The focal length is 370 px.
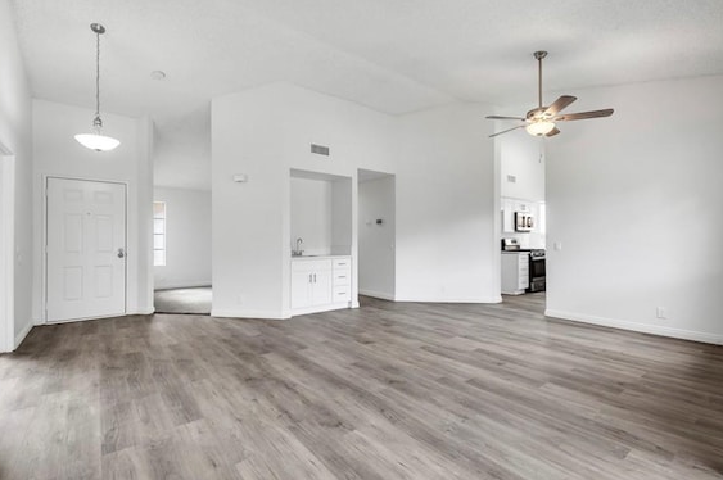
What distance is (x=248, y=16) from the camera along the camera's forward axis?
11.7 feet

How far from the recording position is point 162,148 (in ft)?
24.2

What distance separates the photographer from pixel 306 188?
21.9 feet

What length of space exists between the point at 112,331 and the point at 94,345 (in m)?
0.66

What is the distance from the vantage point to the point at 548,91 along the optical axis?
17.6 ft

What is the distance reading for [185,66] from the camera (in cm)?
444

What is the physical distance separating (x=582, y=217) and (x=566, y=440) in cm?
384

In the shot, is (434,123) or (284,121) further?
(434,123)

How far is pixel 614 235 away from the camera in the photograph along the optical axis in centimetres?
491

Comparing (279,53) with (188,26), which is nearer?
(188,26)

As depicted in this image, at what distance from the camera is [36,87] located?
4675 mm

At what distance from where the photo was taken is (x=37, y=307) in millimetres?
4864

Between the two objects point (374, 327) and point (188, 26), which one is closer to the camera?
point (188, 26)

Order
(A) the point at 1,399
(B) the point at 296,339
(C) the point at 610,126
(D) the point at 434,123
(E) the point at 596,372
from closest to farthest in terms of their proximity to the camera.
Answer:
(A) the point at 1,399 < (E) the point at 596,372 < (B) the point at 296,339 < (C) the point at 610,126 < (D) the point at 434,123

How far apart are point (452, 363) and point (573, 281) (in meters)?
2.85

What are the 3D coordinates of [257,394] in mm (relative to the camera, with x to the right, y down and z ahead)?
(-777, 1152, 2704)

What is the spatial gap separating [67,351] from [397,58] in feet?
16.3

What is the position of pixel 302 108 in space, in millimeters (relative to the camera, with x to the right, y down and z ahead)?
(-879, -1942, 5411)

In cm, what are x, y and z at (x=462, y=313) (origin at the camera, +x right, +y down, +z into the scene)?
(153, 112, 566)

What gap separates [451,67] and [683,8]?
87.7 inches

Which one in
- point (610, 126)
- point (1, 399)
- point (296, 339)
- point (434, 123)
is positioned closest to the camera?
point (1, 399)

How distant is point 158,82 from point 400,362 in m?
4.62

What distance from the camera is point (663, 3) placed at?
10.8 ft
